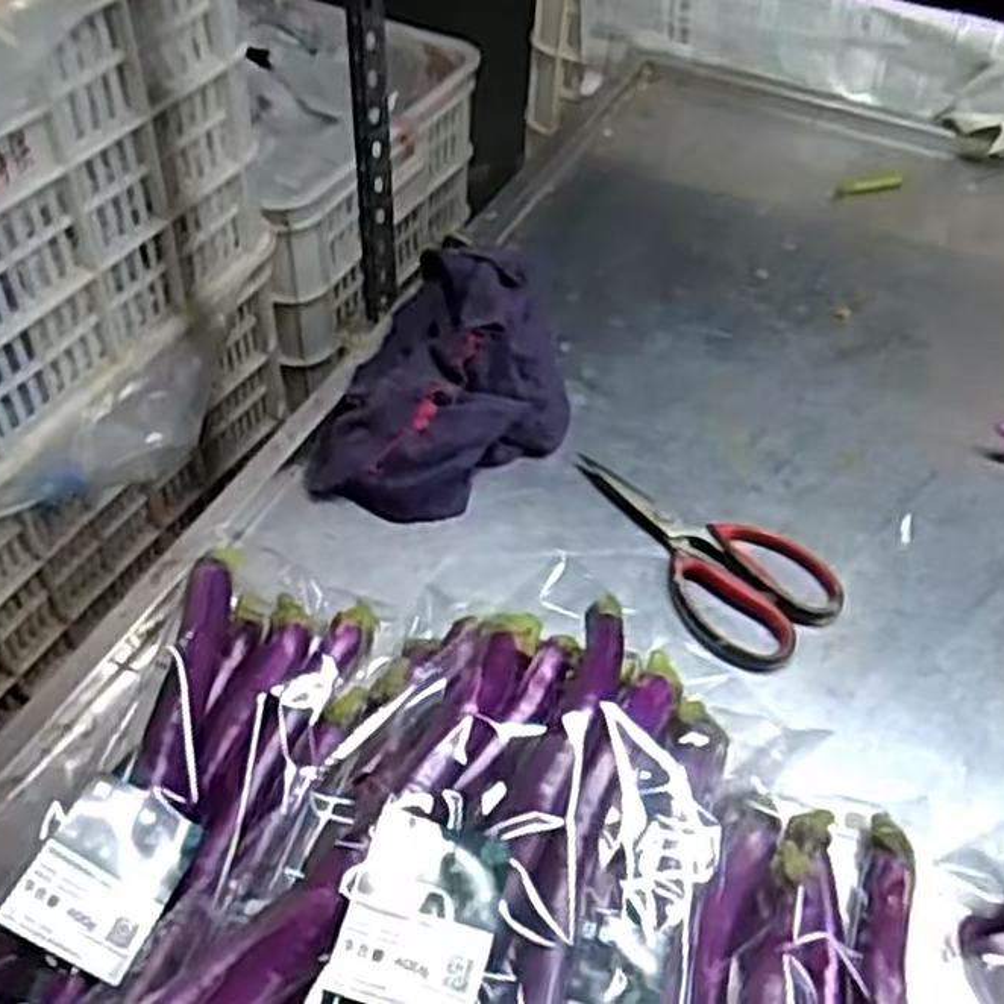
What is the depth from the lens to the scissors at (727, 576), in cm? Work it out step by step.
Opposite edges: (581, 474), (839, 580)
Actual span across the view ≈ 17.7 cm
Span in pixels = sqrt((839 - 581)^2 + (580 - 474)^2) = 279 px
Focal length ≈ 1060 px
Distance = focal length * actual span / span in pixels = 1060 * 17.7 / 279 = 67.2 cm
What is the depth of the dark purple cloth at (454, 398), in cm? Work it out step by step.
Opposite edges: (519, 259), (370, 513)
Actual span across the view ≈ 20.9 cm
Span in pixels = sqrt((519 - 370)^2 + (513 - 259)^2) = 294 px
Distance = focal length * actual span / span in pixels = 1060 * 20.9 / 294 = 75.4 cm
